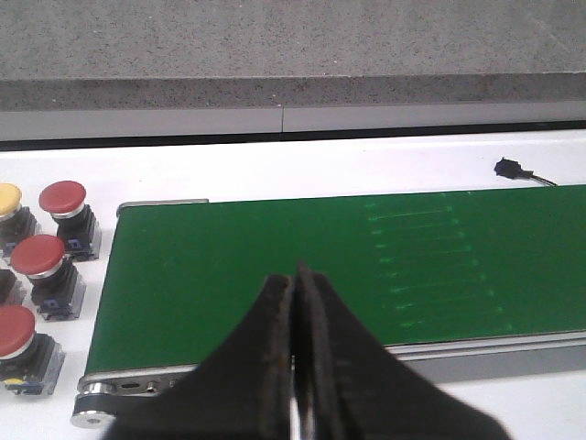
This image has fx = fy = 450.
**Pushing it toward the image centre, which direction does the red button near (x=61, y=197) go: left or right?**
right

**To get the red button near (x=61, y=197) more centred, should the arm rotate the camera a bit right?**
no

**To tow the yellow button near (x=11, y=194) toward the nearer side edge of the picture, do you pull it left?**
yes

